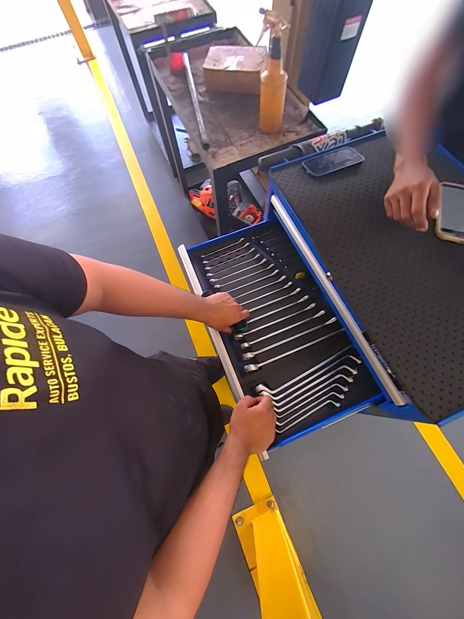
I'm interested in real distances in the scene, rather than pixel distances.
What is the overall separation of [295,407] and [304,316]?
0.238 m

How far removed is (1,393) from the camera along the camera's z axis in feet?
0.513

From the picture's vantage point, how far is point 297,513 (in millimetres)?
1258

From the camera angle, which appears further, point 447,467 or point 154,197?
point 154,197

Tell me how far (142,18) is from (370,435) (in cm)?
285.4

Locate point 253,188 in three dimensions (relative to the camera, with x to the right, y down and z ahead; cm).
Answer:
(18.1, -100.8, 194.0)

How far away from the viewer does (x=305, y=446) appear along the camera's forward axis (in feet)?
5.163

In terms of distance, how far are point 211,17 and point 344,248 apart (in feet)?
4.962

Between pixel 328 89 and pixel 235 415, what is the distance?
1.551m

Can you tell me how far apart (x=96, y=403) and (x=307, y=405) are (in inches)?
19.84

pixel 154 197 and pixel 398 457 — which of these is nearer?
pixel 398 457

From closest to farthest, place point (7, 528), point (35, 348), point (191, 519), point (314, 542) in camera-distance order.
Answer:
point (7, 528) → point (35, 348) → point (191, 519) → point (314, 542)

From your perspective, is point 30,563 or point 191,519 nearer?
point 30,563

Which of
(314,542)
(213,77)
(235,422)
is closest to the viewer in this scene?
(235,422)

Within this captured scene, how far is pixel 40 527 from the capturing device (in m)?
0.148

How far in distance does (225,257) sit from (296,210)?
0.254 metres

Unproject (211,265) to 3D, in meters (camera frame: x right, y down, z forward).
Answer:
(-0.062, -0.135, 0.719)

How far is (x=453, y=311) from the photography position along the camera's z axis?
19.00 inches

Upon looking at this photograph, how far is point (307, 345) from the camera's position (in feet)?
2.033

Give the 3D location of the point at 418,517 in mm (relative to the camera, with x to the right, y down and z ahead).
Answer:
(974, 1089, 1221)

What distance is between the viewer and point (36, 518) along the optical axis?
148 millimetres

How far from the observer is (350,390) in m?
0.587

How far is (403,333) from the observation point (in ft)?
1.539
